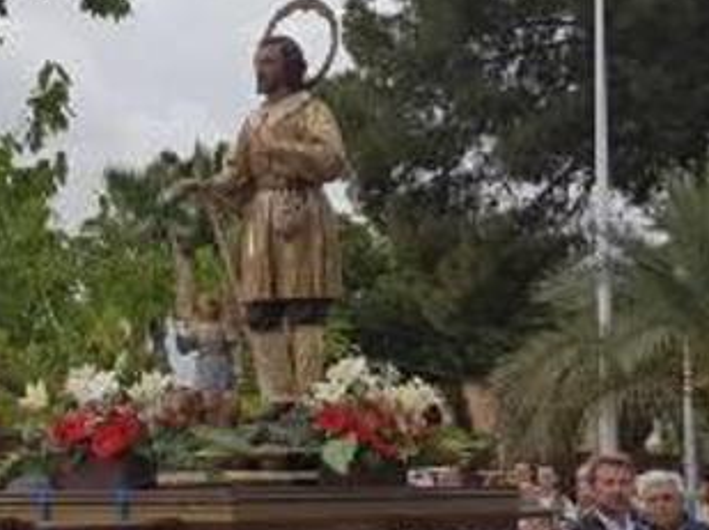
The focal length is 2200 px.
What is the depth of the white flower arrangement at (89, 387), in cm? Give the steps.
Edge pixels: (63, 385), (122, 385)
Physical span ~ 21.7 cm
Apparent span = 122 - 63 = 59 px
Depth = focal length * physical span / apparent span = 2200 * 21.7 / 59 = 809.2 cm
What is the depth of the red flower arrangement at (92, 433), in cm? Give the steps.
Edge pixels: (50, 437), (147, 430)
Physical span ~ 34.6 cm
Apparent span = sqrt((147 - 50)**2 + (437 - 430)**2) = 97 px
Depth = focal length * physical span / apparent span = 2200 * 34.6 / 97 = 784.7 cm
